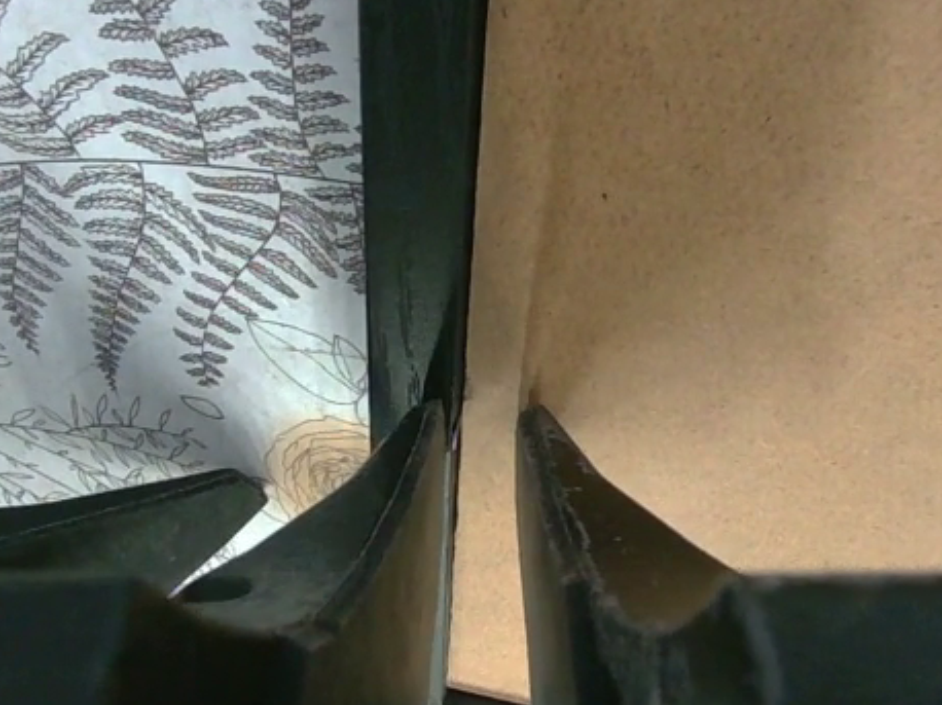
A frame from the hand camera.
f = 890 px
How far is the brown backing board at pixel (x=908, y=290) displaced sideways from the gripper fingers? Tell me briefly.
60 millimeters to the right or so.
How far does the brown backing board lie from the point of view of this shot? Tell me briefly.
Around 123 millimeters.
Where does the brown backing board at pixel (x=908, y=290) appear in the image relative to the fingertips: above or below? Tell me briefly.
In the image, the brown backing board at pixel (x=908, y=290) is above the fingertips.
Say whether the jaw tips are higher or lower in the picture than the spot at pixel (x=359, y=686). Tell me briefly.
In the picture, the jaw tips appear higher than the spot at pixel (x=359, y=686).
